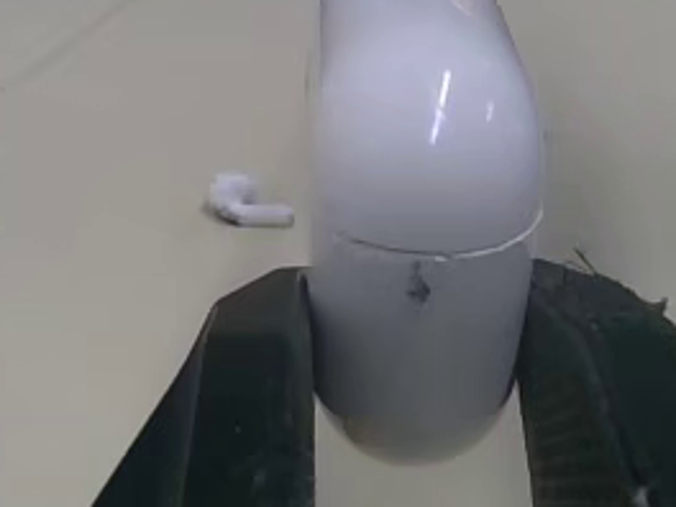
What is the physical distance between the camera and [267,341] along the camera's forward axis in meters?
0.080

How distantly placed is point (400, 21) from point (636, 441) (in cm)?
4.0

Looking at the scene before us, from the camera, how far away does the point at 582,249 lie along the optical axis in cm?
30.8

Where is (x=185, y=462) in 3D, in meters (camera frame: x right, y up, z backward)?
(-0.010, -0.014, -0.069)

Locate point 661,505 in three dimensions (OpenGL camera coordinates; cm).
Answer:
(2.0, -1.6, -6.3)

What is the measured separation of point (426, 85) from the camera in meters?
0.080

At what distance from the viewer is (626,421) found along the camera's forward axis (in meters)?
0.069

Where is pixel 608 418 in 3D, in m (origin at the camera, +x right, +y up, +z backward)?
(0.018, -0.011, -0.069)

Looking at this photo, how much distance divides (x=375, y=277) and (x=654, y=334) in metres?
0.022

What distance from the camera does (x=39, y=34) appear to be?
0.461 meters

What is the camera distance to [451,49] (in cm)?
8.2

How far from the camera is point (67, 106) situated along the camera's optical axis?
15.60 inches

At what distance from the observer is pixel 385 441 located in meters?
0.092

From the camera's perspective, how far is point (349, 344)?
87 mm
